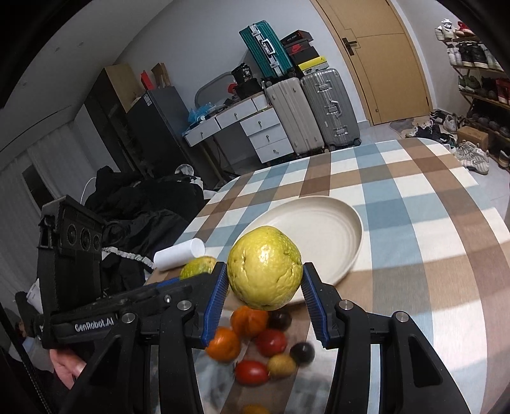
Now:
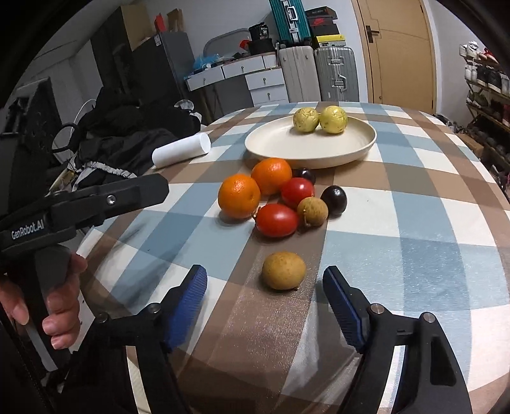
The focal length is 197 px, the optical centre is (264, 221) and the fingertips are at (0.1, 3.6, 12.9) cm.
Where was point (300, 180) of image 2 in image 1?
[272, 333]
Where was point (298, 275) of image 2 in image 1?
out of view
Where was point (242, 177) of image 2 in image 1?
[222, 330]
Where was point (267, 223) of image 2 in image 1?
[243, 377]
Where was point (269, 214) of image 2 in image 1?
[243, 372]
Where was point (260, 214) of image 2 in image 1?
[238, 369]
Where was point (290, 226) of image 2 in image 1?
[262, 380]
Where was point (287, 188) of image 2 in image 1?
[261, 341]
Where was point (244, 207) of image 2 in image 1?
[226, 358]
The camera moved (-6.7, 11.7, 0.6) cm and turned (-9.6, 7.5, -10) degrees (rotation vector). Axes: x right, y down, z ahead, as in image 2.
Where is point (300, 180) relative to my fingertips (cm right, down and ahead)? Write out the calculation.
Match in image 1: (272, 333)
Lens distortion: too large to triangulate
Depth by eye ≈ 17.6 cm
Right of the camera = (x - centre x) × depth / focal length = (300 - 264) × 17.6 / 197 = 3.2 cm
Down from the camera = (y - centre y) × depth / focal length = (180 - 221) × 17.6 / 197 = -3.7 cm
Offset = (right, down, depth) - fingertips = (3.2, -3.7, 17.6) - (0.1, 3.6, 12.9) = (3.1, -7.3, 4.7) cm
Between the fingers? no
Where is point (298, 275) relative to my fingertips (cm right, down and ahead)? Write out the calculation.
Match in image 1: out of view, so can't triangulate
Depth by eye ≈ 11.9 cm
Right of the camera ≈ 2.1 cm
Down from the camera ≈ 3.5 cm
Offset = (right, down, depth) - fingertips = (2.1, 3.5, 11.9) - (0.1, 3.6, 12.9) = (2.0, -0.1, -1.0) cm
Between the fingers? maybe
